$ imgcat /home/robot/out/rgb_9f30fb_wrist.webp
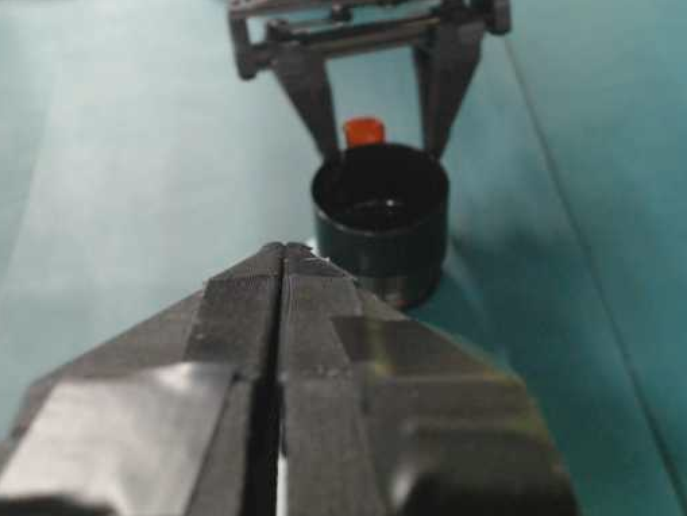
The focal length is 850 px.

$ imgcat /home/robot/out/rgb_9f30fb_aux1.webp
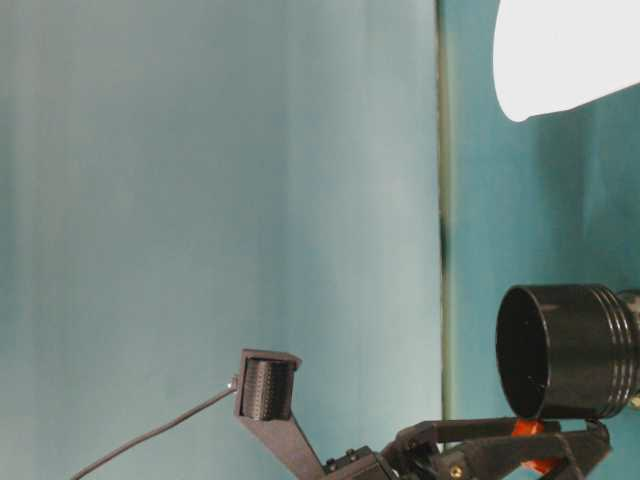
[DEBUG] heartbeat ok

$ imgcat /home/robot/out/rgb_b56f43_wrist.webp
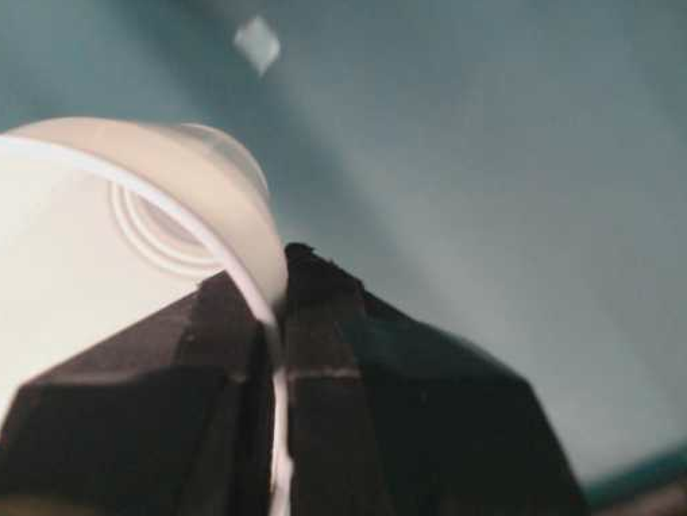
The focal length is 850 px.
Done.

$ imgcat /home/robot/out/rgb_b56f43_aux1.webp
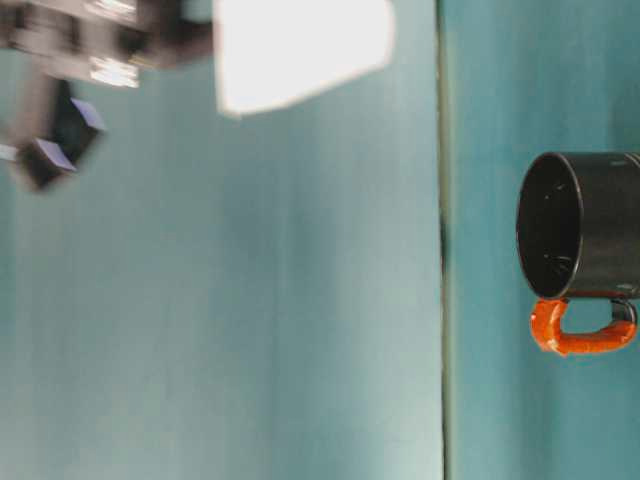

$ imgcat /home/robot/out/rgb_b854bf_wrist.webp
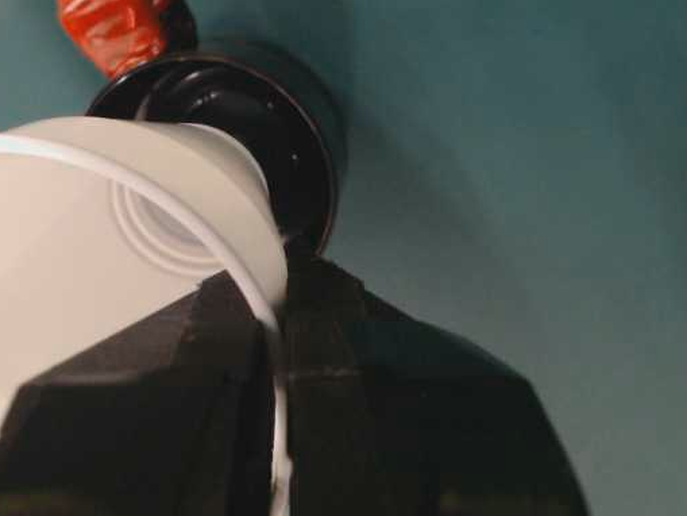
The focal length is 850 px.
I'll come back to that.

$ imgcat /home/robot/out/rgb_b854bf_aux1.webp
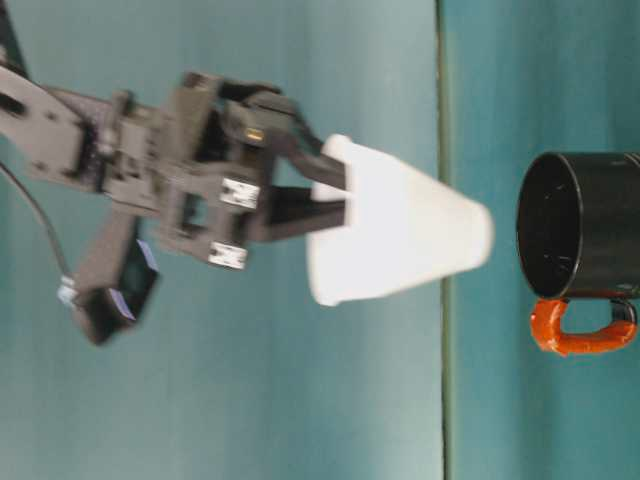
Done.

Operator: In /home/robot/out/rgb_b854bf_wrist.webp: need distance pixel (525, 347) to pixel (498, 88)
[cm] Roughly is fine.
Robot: 9 cm or so.
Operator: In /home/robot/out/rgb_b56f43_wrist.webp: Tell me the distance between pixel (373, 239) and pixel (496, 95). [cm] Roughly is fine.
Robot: Looks like 8 cm.
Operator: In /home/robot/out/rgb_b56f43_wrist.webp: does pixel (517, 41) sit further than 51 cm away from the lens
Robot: no
